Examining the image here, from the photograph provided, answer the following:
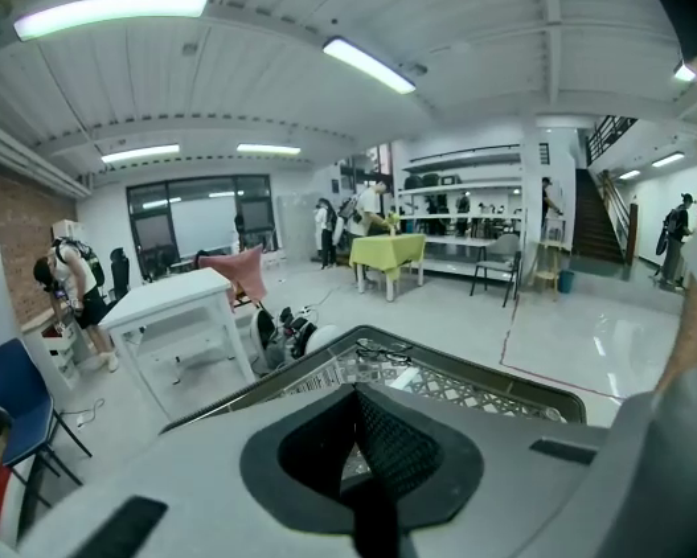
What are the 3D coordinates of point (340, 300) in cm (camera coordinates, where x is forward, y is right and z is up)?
(248.9, -9.9, -27.4)

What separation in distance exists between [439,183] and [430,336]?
237.6cm

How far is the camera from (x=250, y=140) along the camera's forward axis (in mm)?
3059

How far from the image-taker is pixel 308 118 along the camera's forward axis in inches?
109.83

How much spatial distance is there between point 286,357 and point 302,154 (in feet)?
15.038

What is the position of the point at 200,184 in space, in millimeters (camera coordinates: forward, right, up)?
(3599, -3258, 2113)

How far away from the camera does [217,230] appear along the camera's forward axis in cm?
412.2

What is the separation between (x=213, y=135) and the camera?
262.5 cm

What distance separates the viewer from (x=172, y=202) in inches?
129.86

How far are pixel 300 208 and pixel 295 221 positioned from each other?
0.364 m

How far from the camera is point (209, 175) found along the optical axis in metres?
3.656

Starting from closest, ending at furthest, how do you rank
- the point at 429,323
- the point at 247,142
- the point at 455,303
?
the point at 429,323 < the point at 455,303 < the point at 247,142

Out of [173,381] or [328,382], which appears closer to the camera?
[328,382]

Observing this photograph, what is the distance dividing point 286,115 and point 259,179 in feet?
7.317

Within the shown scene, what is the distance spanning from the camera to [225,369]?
53.52 inches

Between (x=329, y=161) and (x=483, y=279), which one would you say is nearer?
(x=483, y=279)

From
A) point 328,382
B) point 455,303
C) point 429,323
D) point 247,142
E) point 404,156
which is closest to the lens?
point 328,382

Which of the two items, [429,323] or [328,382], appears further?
[429,323]

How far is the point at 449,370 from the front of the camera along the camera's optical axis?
405 millimetres

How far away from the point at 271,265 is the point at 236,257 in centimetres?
344.4

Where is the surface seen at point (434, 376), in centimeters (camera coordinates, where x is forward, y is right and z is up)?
(40.5, 19.5, -22.0)

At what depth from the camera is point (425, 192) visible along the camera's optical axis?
9.467ft

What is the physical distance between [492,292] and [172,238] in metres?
5.889
